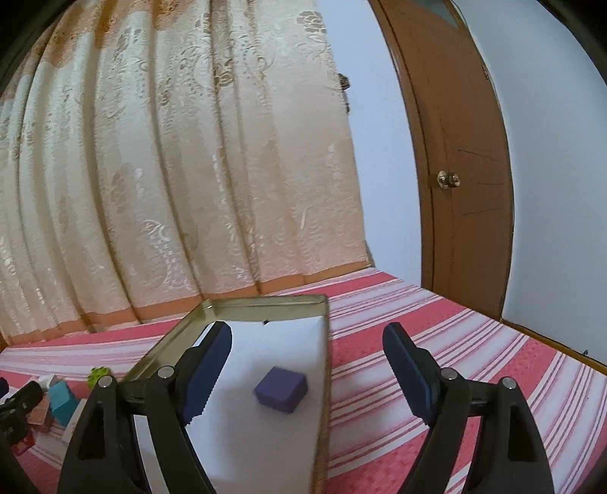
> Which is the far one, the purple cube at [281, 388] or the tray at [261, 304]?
That would be the tray.
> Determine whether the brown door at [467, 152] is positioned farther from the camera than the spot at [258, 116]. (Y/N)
Y.
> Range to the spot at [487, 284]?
Its depth is about 88.6 centimeters.
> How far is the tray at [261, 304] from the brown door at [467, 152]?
Approximately 90.2 centimeters.
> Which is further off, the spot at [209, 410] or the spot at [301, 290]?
The spot at [301, 290] is farther.
